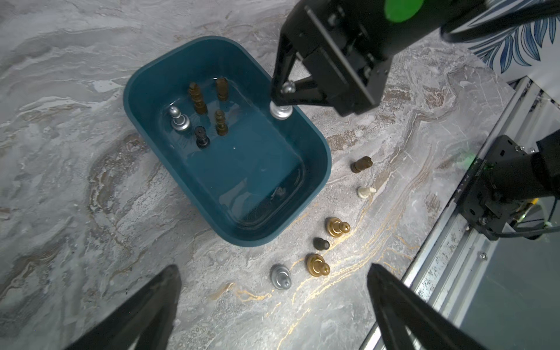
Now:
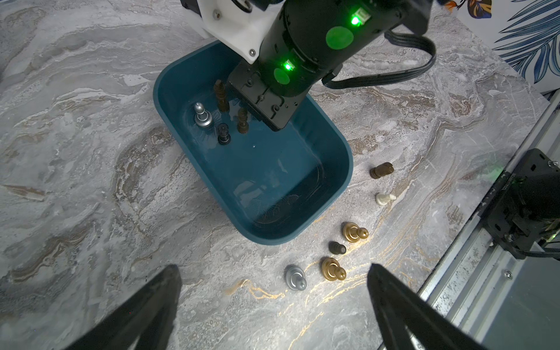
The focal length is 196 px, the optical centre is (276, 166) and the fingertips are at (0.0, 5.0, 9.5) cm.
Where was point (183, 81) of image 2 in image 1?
[156, 85]
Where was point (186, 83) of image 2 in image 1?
[159, 86]
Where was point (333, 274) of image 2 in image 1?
[318, 270]
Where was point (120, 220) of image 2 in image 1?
[95, 232]
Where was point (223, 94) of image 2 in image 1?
[199, 96]
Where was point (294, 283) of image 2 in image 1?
[279, 283]
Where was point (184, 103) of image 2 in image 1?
[159, 108]
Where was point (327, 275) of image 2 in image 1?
[312, 272]
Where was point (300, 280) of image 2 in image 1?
[285, 279]
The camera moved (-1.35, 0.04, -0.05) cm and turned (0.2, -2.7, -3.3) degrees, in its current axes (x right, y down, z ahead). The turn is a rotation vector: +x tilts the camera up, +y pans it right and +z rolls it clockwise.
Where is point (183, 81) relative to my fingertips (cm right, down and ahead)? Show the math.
In image 1: (156, 85)
Lens distortion: small
With the camera's turn undone = (156, 85) rotated by (-0.2, 2.7, 3.3) degrees = (173, 82)
Disparity in x = 173 - 183 = -10 px
Pixels from centre = 173 - 276 = -103 px
Depth = (focal length · move right - pixels from centre · move ahead) / disparity = (196 · (-1.35) - (-103) · (-0.05)) / (-10) = (-264.6 - 5.15) / (-10) = -269.75 / (-10) = 27.0 cm
Right of the camera ≈ -12.8 cm
Down from the camera ≈ -10.9 cm
Offset = (right, down, depth) - fingertips = (-12.8, -10.9, 27.0) - (0.0, 5.0, 9.5) = (-12.8, -15.9, 17.5) cm
If I closed now, would that point be between the fingertips? no
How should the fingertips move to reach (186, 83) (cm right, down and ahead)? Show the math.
In image 1: (159, 86)
Lens distortion: small
With the camera's turn undone = (159, 86) rotated by (-0.2, 2.7, 3.3) degrees = (176, 83)
Disparity in x = 176 - 186 = -10 px
Pixels from centre = 176 - 276 = -100 px
Depth = (focal length · move right - pixels from centre · move ahead) / disparity = (196 · (-1.35) - (-100) · (-0.05)) / (-10) = (-264.6 - 5) / (-10) = -269.6 / (-10) = 27.0 cm
Right of the camera ≈ -12.4 cm
Down from the camera ≈ -10.7 cm
Offset = (right, down, depth) - fingertips = (-12.4, -10.7, 27.0) - (0.0, 5.0, 9.5) = (-12.4, -15.7, 17.5) cm
If I closed now, would that point be between the fingertips? no
